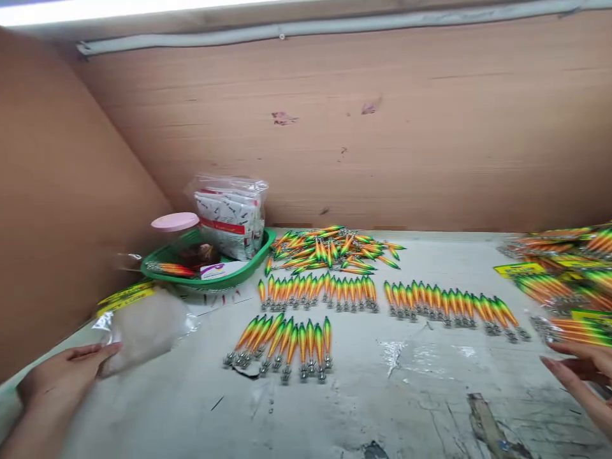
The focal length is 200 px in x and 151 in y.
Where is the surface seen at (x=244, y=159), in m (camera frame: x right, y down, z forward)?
(-0.139, -0.217, 0.483)

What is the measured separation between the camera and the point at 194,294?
49.2 cm

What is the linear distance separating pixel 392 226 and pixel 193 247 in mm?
549

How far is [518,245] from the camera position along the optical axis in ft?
1.571

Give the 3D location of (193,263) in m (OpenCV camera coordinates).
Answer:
(-0.295, 0.119, 0.562)

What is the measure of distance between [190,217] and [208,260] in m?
0.165

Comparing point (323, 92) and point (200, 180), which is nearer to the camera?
point (323, 92)

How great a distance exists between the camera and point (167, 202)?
65.5 centimetres

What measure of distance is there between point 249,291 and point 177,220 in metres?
0.264

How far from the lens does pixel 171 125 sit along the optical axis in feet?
1.480

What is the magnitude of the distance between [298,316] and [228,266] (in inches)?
10.16

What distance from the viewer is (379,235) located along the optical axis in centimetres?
58.8

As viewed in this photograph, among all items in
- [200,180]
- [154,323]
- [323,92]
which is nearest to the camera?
[323,92]

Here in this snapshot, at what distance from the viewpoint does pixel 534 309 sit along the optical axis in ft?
1.157

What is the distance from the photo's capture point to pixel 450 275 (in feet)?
1.500

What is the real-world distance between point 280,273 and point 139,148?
513mm

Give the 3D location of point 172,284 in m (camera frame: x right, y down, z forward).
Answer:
(-0.324, 0.180, 0.523)

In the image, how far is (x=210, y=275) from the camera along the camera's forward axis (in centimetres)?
51.2

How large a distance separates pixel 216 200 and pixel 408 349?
0.552m

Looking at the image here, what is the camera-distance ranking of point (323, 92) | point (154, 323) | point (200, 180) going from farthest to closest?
point (200, 180), point (154, 323), point (323, 92)

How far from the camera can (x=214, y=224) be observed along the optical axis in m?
0.530

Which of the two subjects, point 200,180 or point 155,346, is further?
point 200,180
